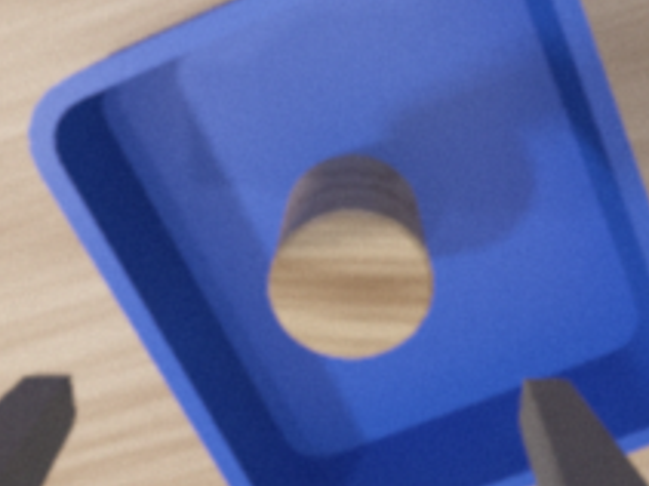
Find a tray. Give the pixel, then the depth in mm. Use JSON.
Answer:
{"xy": [478, 173], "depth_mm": 191}

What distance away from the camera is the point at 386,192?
6.65 inches

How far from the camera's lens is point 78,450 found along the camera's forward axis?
244 millimetres

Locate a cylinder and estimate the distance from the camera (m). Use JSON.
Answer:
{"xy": [352, 259], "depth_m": 0.159}

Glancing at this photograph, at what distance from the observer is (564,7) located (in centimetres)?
13.8

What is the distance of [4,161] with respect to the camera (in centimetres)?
19.9

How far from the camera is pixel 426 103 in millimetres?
182
